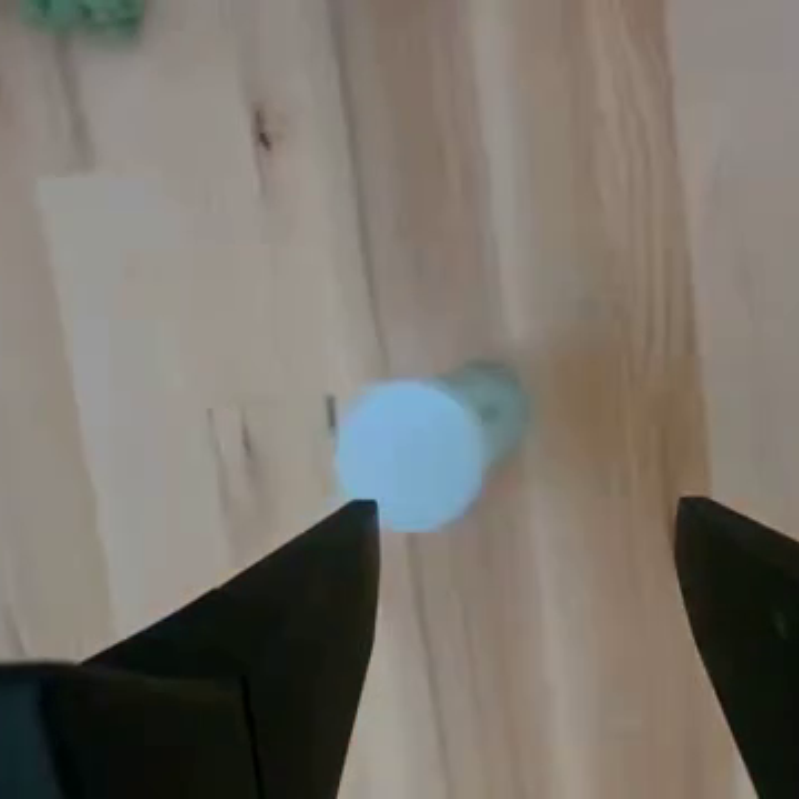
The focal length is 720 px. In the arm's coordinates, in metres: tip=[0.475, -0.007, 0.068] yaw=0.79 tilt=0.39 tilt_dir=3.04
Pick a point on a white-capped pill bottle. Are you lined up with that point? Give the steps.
White-capped pill bottle: pixel (411, 456)
Where the gripper would land: (580, 472)
Error right in the image ≈ -0.020 m
Error up in the image ≈ 0.011 m
Image right, in the arm's axes = (cos(yaw), sin(yaw)) = (cos(0.79), sin(0.79)) = (0.704, 0.710)
Image up, in the arm's axes = (-sin(yaw), cos(yaw)) = (-0.710, 0.704)
Move = error right × image right + error up × image up = -0.020 × (0.704, 0.710) + 0.011 × (-0.710, 0.704) = (-0.022, -0.006) m
Goal = tip + move = (0.475, -0.007) + (-0.022, -0.006) = (0.453, -0.013) m
Distance to move = √((-0.022)² + (-0.006)²) = 0.023 m
Lined up (within 0.02 m)? 0.023 ≥ 0.02, so no
